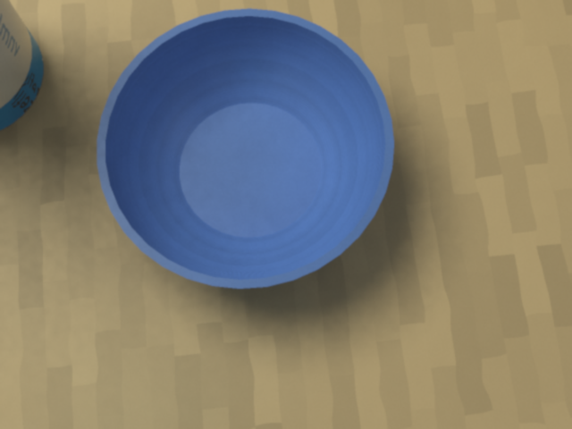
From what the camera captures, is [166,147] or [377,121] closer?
[377,121]

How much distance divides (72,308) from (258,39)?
4.75 inches

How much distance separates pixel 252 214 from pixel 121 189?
50mm

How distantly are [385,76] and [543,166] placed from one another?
70 mm

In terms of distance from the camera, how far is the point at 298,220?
30.8 cm

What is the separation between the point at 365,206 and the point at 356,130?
1.36 inches

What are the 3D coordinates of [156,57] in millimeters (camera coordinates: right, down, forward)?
(-47, -57, 301)

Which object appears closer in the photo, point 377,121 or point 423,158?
point 377,121

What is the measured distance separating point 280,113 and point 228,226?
4.9cm

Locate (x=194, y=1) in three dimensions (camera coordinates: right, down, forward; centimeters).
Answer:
(-3.7, -8.7, 33.9)

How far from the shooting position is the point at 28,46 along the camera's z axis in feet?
1.013

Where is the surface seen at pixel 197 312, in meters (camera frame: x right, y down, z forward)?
(-0.032, 0.036, 0.304)

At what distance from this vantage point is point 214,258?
0.969 ft

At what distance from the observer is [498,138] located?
320mm

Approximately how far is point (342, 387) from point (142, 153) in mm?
112

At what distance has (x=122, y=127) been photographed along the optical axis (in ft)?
0.980

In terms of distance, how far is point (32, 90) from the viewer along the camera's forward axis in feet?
1.046

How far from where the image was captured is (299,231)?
0.998 ft

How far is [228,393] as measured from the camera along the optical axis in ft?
0.971

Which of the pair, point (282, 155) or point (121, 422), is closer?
point (121, 422)

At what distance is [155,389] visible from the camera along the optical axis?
29.7 cm
